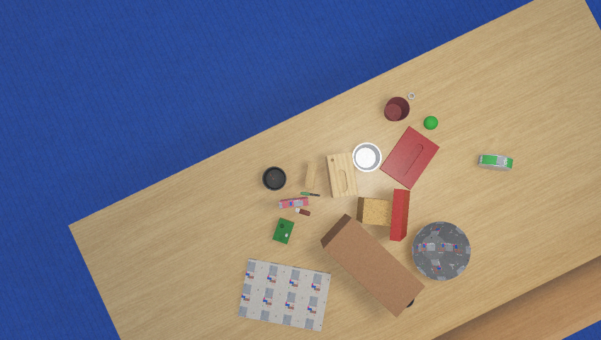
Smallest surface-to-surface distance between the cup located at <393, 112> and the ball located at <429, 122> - 6 cm
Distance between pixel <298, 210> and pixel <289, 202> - 14 cm
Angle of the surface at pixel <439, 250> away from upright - 90 deg
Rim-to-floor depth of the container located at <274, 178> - 4 cm
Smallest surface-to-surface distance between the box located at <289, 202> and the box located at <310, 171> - 2 cm
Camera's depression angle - 88 deg
